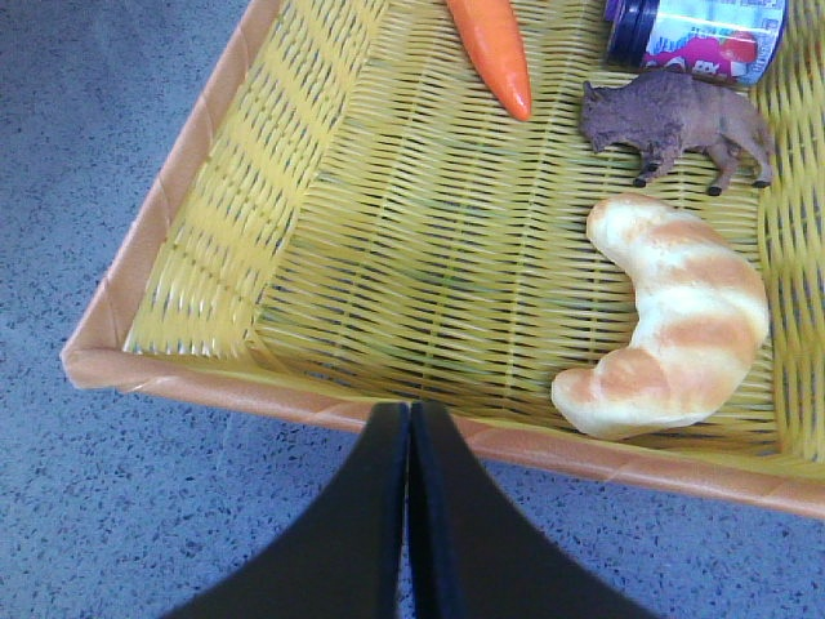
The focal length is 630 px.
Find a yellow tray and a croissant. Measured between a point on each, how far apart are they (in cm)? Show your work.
Yellow tray: at (205, 232), depth ≈ 24.6 cm
Croissant: at (676, 315), depth ≈ 24.6 cm
Offset across the image ≈ 18.4 cm
Depth offset = 24.6 − 24.6 = 0.0 cm
Total distance = √(offset across the image² + depth offset²) = √(18.4² + 0.0²) = 18.4 cm
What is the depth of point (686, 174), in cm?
31.9
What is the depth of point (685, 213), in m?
0.271
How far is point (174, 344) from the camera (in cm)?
22.8
